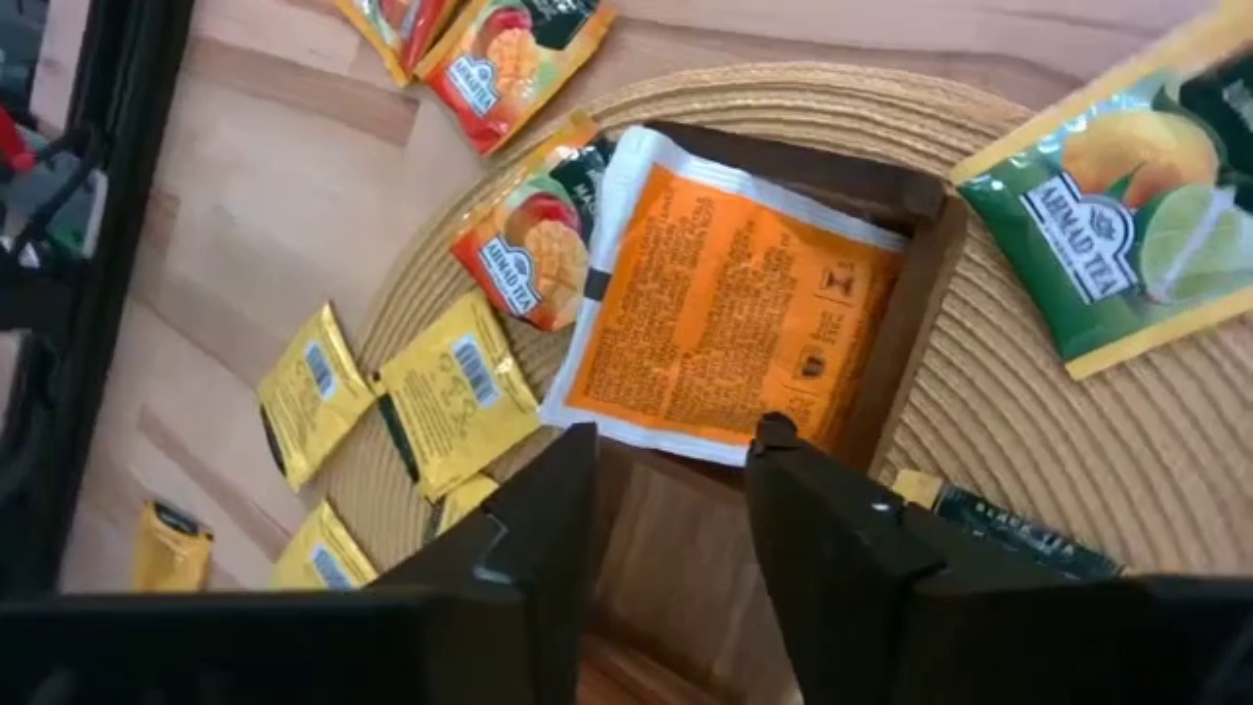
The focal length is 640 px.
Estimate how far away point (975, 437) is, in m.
0.175
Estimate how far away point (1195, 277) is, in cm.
15.0
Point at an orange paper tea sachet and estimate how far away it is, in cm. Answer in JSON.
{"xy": [741, 277], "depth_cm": 14.2}
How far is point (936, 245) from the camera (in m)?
0.139
